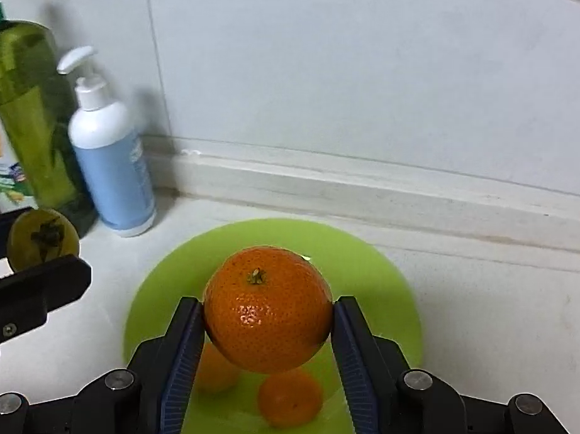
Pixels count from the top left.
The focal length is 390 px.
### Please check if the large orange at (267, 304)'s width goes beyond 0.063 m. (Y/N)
N

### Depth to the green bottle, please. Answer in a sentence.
The green bottle appears at a camera distance of 0.263 m.

